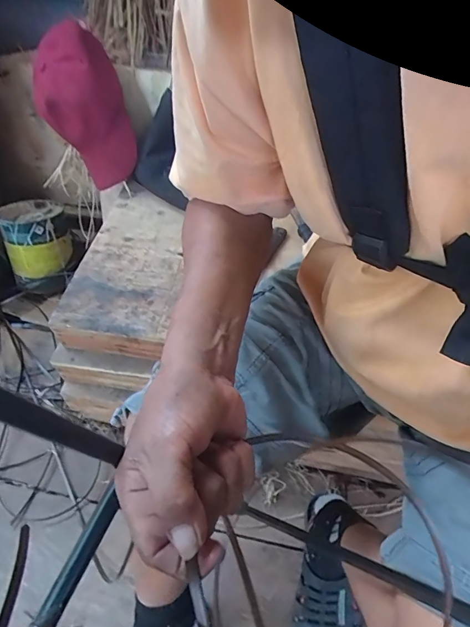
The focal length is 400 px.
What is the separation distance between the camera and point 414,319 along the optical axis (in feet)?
1.014

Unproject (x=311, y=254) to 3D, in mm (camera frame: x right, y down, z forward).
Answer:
(83, -63, 432)

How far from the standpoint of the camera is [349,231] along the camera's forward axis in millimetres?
298

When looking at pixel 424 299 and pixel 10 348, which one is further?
pixel 10 348

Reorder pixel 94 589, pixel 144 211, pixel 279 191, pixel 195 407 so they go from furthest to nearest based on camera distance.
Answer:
pixel 144 211, pixel 94 589, pixel 279 191, pixel 195 407

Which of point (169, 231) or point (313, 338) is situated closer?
point (313, 338)

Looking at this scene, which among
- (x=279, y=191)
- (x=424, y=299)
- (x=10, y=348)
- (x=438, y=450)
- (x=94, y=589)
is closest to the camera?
(x=424, y=299)

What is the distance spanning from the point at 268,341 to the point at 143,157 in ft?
1.653

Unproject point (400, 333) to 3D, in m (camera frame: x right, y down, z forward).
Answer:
(0.134, 0.016, 0.323)

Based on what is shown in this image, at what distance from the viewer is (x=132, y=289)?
647mm

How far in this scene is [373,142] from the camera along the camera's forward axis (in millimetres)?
226

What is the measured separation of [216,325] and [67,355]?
1.460 feet

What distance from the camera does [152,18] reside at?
0.773m

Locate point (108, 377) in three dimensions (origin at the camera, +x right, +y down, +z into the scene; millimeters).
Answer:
(-203, 102, 645)

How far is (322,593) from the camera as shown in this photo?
0.590 m

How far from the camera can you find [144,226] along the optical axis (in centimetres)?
75.3

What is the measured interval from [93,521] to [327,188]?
25.5 cm

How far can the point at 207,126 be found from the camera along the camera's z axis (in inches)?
10.89

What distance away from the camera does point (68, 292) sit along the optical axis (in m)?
0.635

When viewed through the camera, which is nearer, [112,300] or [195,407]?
[195,407]

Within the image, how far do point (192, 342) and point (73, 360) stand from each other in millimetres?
450

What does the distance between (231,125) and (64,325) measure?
43.6 centimetres

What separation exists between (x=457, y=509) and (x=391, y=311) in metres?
0.192
